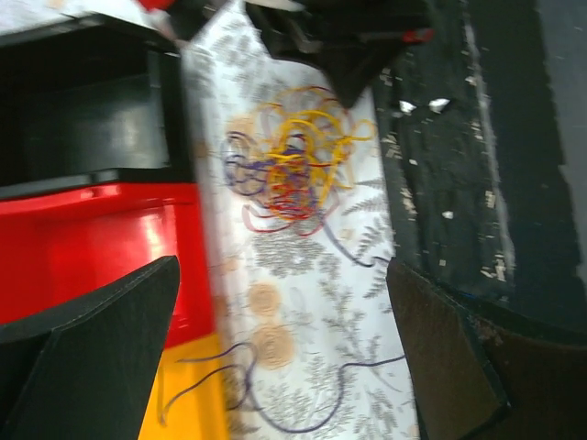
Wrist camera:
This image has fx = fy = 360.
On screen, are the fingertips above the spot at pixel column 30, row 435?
yes
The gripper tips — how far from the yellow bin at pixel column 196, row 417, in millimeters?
about 192 millimeters
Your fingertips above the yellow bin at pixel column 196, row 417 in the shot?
yes
